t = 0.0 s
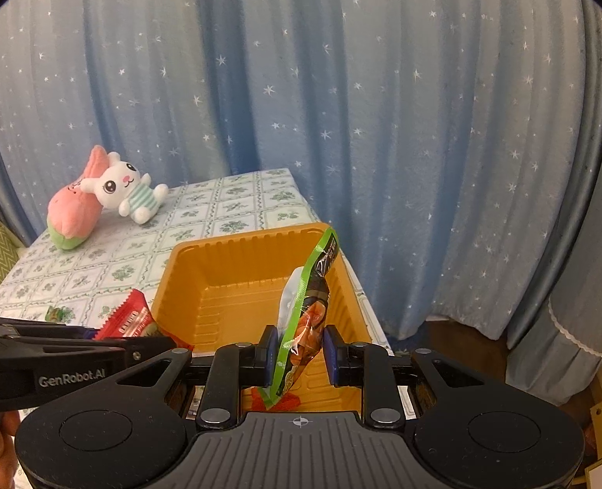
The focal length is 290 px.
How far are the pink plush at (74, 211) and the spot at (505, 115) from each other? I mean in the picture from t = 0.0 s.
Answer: 44.8in
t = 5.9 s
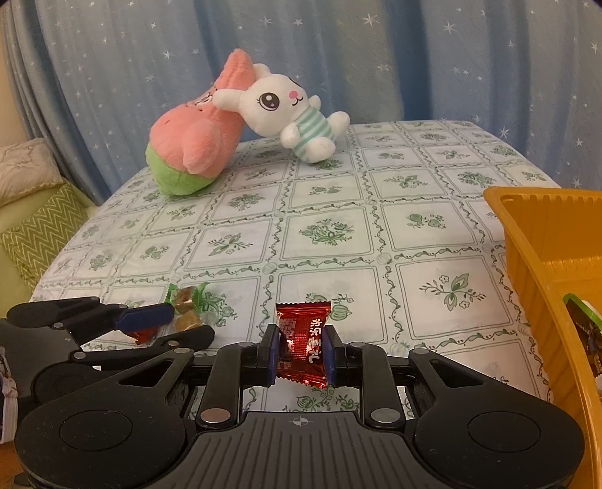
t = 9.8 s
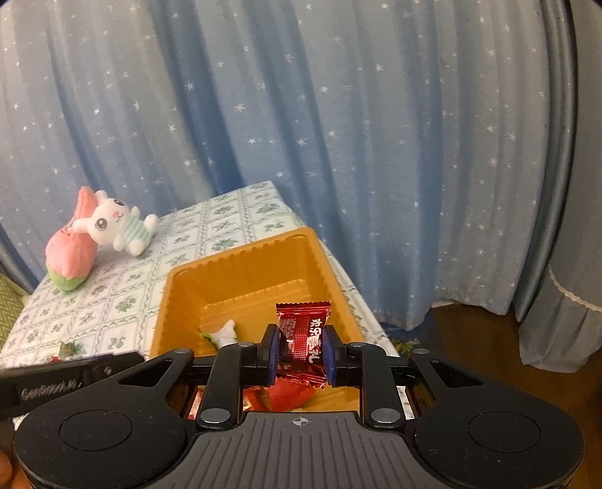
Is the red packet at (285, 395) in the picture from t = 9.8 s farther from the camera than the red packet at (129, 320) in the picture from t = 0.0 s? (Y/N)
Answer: Y
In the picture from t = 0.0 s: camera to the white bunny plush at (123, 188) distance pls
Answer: 20.4in
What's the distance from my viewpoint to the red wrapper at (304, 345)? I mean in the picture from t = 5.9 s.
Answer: 5.2in
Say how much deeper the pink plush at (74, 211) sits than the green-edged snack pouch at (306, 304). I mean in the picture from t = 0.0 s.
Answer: 12.8in
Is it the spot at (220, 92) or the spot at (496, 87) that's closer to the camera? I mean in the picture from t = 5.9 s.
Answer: The spot at (220, 92)
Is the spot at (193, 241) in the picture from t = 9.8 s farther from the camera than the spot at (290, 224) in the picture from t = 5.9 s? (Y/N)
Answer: Y
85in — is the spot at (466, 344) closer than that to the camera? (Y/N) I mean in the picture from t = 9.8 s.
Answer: Y
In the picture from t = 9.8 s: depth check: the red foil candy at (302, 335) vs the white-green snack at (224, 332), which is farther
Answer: The white-green snack
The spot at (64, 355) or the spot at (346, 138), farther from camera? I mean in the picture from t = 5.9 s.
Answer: The spot at (346, 138)
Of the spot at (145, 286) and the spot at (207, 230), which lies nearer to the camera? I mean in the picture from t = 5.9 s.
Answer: The spot at (145, 286)
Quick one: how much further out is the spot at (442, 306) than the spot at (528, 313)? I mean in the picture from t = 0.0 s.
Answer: 10.8in
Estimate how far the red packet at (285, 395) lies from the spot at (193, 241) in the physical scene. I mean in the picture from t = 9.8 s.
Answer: 16.4in
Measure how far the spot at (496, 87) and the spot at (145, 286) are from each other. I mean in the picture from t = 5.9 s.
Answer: 29.7in
